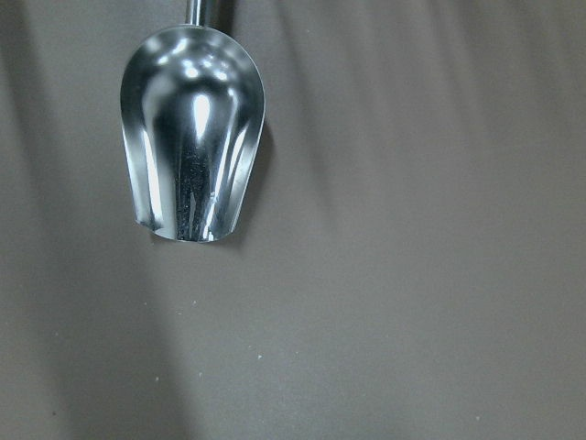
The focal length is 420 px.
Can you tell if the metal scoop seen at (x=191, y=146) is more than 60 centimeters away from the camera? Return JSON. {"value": false}
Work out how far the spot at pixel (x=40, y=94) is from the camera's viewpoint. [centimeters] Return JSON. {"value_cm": 31.0}
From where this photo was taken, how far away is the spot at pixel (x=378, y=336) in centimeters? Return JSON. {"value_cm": 33.4}
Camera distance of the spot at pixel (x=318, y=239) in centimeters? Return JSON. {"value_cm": 33.0}
